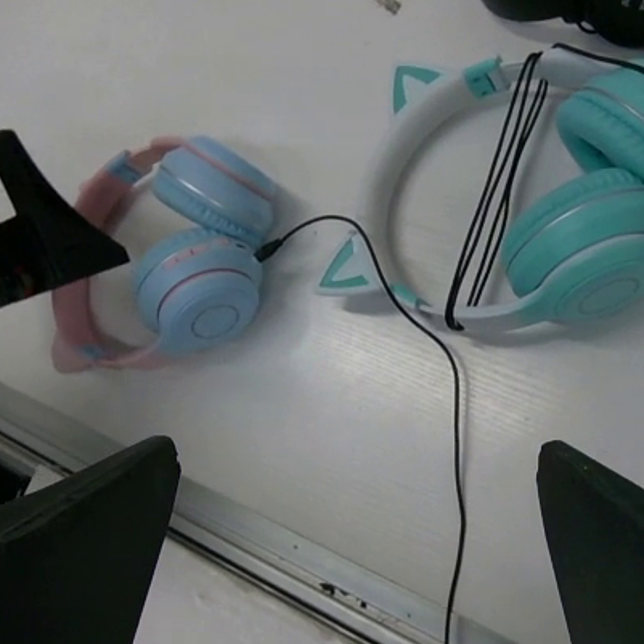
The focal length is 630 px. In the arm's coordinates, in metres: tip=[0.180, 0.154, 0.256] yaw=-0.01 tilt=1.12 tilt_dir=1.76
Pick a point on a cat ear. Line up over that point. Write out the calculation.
Cat ear: pixel (413, 79)
Spot straight below the gripper: (530, 485)
Error right in the picture ≈ -0.058 m
Error up in the picture ≈ 0.266 m
Picture right, in the arm's axes = (cos(yaw), sin(yaw)) = (cos(-0.01), sin(-0.01)) = (1.000, -0.010)
Picture up, in the arm's axes = (-sin(yaw), cos(yaw)) = (0.010, 1.000)
Move = error right · picture right + error up · picture up = -0.058 · (1.000, -0.010) + 0.266 · (0.010, 1.000) = (-0.055, 0.267) m
New position = tip + move = (0.180, 0.154) + (-0.055, 0.267) = (0.125, 0.421) m
Distance to move = √((-0.055)² + 0.267²) = 0.273 m
Lined up already (within 0.02 m)? 0.273 ≥ 0.02, so no
